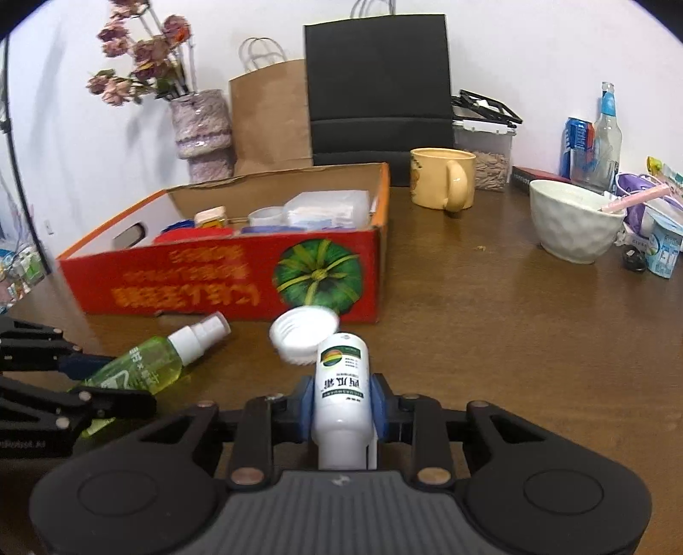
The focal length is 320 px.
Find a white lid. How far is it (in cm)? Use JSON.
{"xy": [305, 335], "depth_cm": 18.8}
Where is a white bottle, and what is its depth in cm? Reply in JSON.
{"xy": [342, 393], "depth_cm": 12.2}
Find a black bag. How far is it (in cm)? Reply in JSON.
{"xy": [376, 86], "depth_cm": 43.0}
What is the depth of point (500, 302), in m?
0.23
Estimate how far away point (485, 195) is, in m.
0.46
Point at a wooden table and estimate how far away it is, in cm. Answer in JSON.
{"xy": [491, 342], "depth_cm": 19.5}
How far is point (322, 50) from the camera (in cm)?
41.3
